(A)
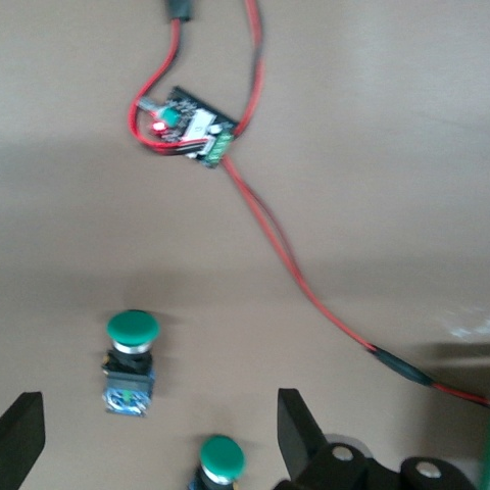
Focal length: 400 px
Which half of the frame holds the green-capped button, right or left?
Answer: Left.
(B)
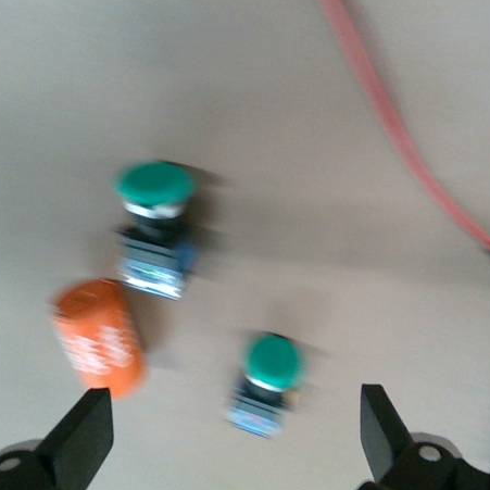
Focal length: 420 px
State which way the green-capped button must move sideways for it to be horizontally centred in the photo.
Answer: Right.
